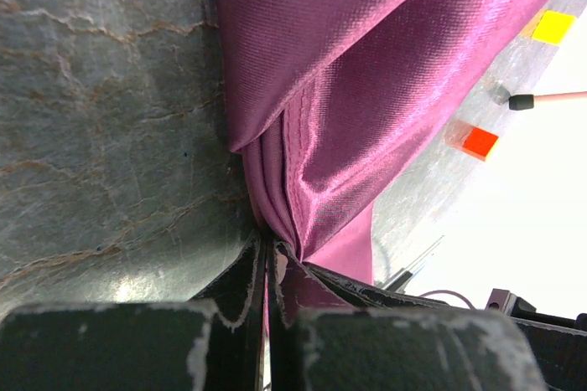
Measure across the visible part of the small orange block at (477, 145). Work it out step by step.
Actual size ≈ 2.9 cm
Edge pixels: (473, 156), (485, 130)
Size in pixels = sqrt((485 - 473)^2 + (156 - 130)^2) = 29 px
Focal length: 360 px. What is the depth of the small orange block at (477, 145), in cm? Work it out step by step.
Distance from the camera = focal length * actual size / size in pixels = 360 * 2.9 / 29 = 36.0 cm
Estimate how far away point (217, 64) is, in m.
0.091
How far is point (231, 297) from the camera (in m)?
0.081
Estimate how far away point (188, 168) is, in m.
0.101
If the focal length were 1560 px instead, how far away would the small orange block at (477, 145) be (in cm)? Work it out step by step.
Distance from the camera = focal length * actual size / size in pixels = 1560 * 2.9 / 29 = 156.0 cm
